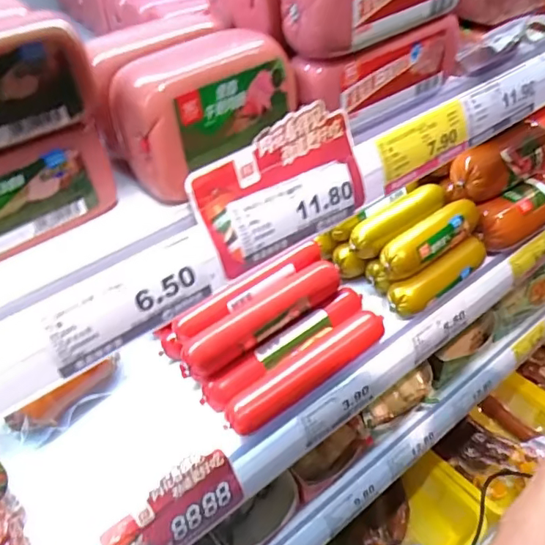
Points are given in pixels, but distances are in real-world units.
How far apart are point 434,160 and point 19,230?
28.2 centimetres

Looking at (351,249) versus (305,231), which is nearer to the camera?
(305,231)

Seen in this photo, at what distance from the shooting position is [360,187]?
0.347 metres

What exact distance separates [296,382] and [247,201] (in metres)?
0.226

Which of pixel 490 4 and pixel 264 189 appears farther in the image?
pixel 490 4

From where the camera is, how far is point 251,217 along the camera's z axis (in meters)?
0.306

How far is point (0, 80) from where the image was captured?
0.782 ft

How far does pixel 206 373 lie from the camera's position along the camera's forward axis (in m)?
0.479

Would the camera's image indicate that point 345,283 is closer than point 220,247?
No

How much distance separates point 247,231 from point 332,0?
132 millimetres

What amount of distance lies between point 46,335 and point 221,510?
269mm

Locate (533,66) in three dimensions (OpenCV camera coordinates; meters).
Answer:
(0.220, -0.173, 0.443)

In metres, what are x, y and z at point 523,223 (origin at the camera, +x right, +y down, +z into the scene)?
(0.285, -0.056, 0.599)

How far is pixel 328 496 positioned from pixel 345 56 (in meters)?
0.555

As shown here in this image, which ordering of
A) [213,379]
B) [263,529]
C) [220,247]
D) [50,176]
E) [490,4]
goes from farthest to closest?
[263,529], [213,379], [490,4], [220,247], [50,176]

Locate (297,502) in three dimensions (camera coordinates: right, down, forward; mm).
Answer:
(31, 287, 655)

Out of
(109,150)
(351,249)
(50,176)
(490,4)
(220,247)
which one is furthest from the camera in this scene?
(351,249)

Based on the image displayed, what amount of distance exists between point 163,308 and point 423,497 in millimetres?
893

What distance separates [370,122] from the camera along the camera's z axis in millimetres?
350

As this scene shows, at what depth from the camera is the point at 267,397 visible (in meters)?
0.467

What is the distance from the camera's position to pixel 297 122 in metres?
0.311

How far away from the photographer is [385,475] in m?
0.722

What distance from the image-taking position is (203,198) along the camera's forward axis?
0.948 ft
